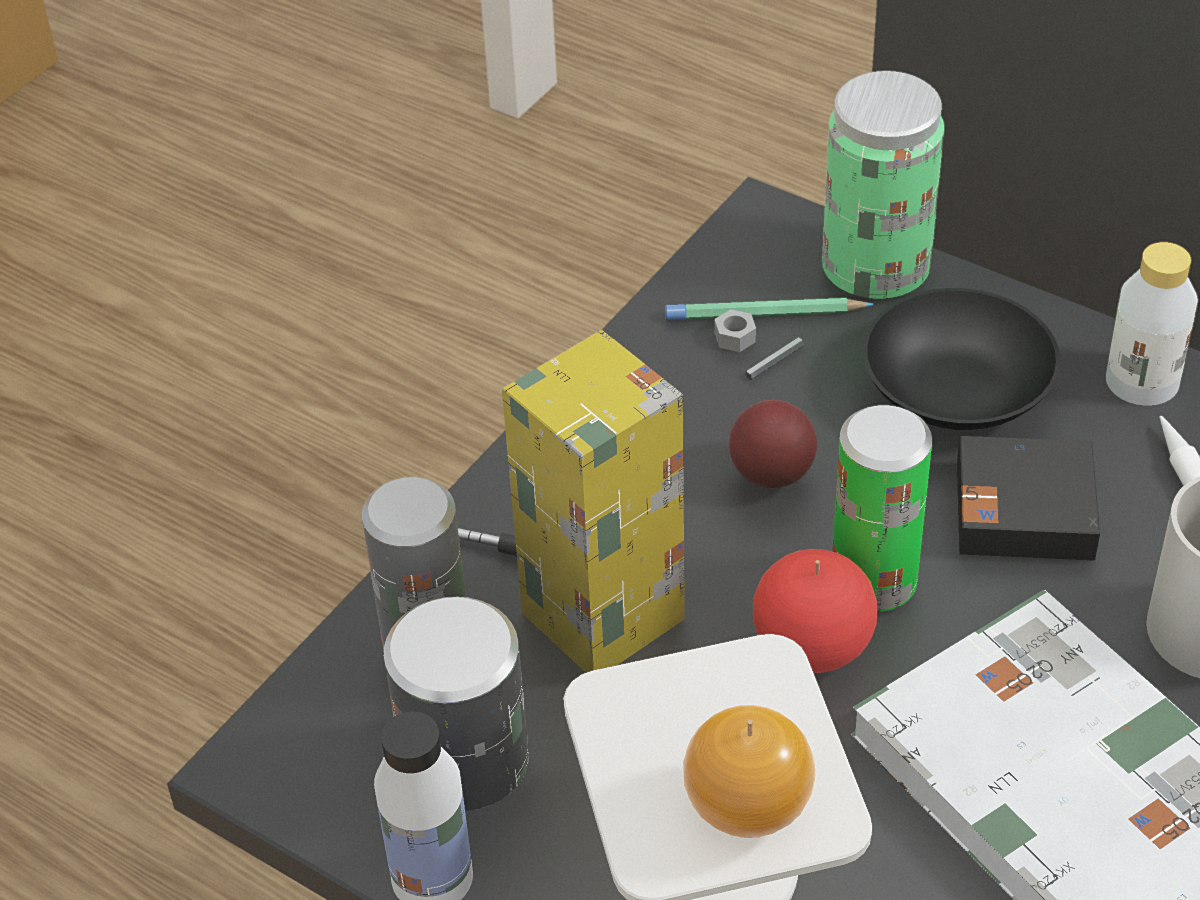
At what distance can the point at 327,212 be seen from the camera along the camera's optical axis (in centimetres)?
291.1

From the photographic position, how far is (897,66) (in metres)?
1.80

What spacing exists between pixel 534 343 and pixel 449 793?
1.59 m

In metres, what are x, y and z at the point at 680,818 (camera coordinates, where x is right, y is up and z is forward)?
(0.041, -0.189, 1.144)

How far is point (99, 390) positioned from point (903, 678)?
1.61m

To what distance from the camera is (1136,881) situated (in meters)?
1.20

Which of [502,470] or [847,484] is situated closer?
[847,484]

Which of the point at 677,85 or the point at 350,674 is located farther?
the point at 677,85

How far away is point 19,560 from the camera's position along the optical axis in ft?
8.22

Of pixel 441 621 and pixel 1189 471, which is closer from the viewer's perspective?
pixel 441 621

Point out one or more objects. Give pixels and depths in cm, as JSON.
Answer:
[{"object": "bottle", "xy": [422, 812], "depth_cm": 116.3}, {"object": "ball", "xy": [772, 444], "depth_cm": 140.1}]

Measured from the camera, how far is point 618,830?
114.0 cm

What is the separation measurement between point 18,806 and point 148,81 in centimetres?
122.4

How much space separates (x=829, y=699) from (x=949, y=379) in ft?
0.93

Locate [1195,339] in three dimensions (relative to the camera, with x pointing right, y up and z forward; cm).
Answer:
(48.1, 8.9, 180.1)

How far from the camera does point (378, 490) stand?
1.27m

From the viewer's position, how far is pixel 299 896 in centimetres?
218.7

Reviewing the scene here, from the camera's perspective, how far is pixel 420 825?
46.04 inches
